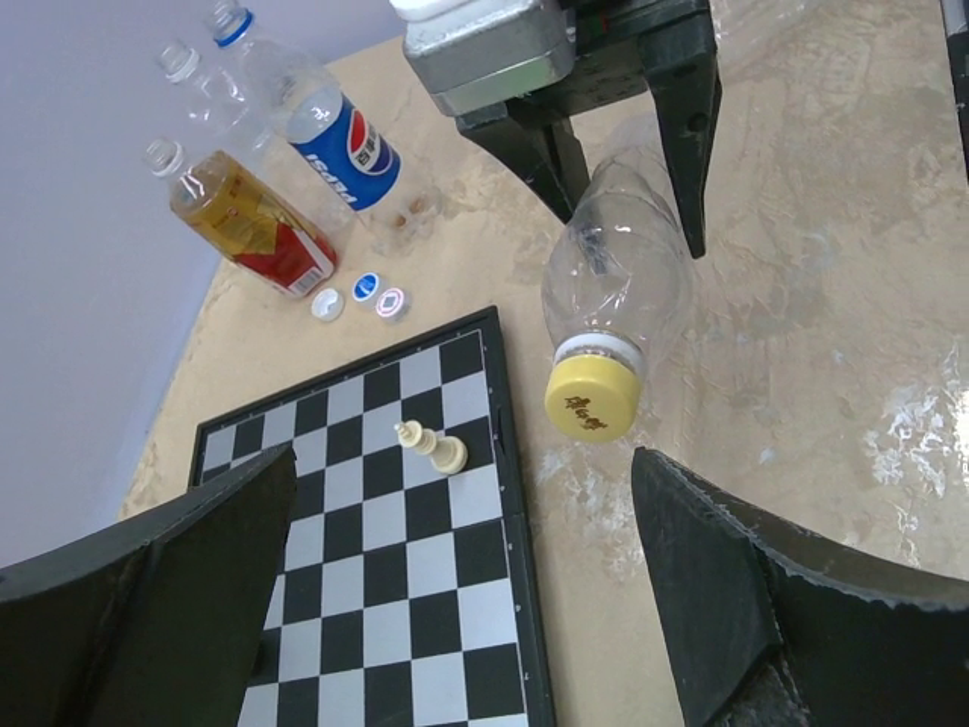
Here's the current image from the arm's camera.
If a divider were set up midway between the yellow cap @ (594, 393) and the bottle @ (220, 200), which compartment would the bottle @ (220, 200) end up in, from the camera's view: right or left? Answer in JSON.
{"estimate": "left"}

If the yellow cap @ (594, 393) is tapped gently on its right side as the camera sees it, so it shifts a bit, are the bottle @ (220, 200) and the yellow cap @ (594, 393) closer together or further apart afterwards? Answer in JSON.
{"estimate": "closer together"}

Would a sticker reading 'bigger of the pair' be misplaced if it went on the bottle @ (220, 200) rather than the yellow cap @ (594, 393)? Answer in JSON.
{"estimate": "no"}

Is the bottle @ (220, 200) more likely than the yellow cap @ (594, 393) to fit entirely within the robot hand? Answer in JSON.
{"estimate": "no"}

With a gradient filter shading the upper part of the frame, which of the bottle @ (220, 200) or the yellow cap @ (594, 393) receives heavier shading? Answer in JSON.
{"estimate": "the bottle"}

